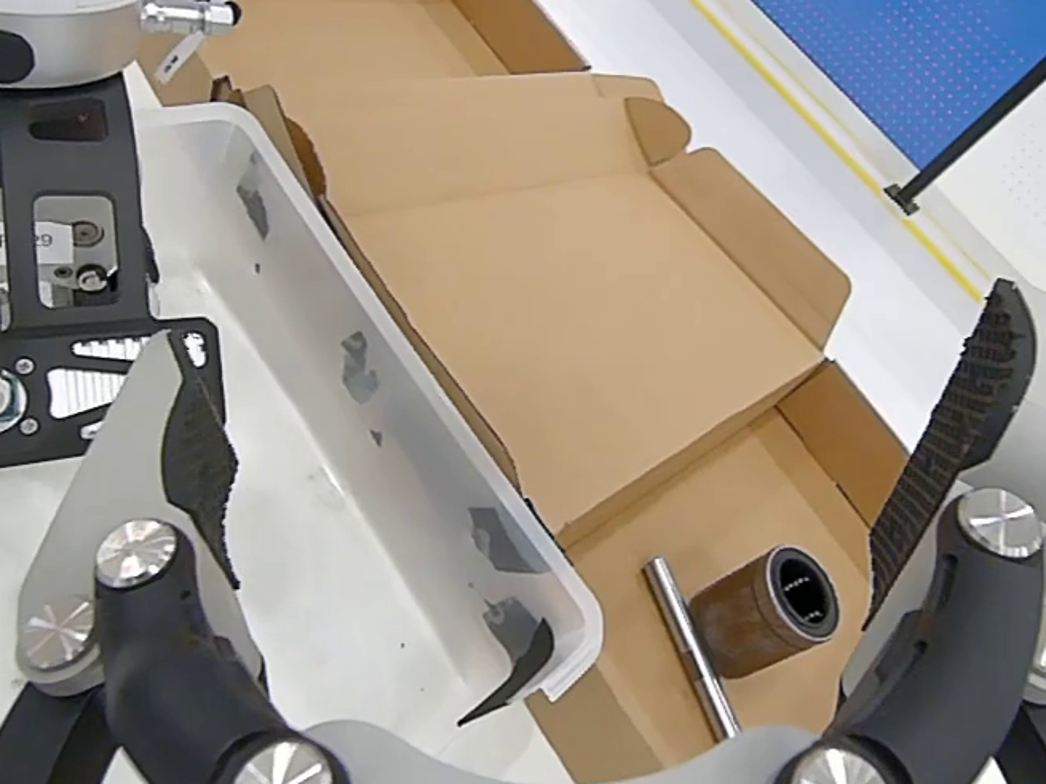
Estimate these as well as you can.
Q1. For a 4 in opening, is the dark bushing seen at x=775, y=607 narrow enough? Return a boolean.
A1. True

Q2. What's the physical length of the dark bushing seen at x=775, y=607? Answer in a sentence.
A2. Measured end to end, the dark bushing seen at x=775, y=607 is approximately 3.0 in.

